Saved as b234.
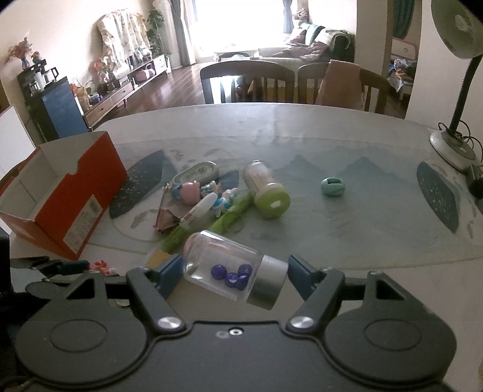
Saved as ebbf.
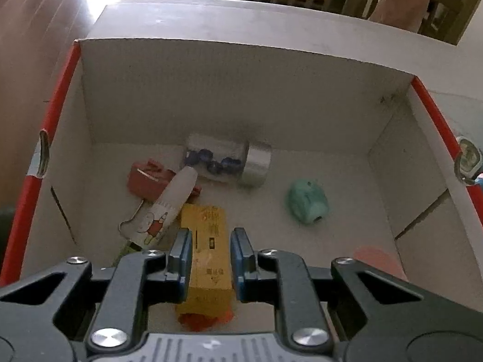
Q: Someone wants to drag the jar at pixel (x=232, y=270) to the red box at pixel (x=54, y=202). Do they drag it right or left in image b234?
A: left
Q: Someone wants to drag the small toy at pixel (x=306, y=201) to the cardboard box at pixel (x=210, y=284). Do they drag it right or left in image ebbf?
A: left
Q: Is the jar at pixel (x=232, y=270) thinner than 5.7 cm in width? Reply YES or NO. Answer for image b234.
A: YES
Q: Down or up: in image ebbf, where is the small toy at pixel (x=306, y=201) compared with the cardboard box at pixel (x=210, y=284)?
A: up
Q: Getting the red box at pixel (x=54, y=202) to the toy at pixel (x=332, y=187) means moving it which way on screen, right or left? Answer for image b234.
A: right
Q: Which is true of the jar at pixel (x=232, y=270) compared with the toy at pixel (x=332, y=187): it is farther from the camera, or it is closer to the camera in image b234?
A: closer
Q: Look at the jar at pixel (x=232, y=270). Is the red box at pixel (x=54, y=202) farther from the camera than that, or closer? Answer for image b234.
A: farther
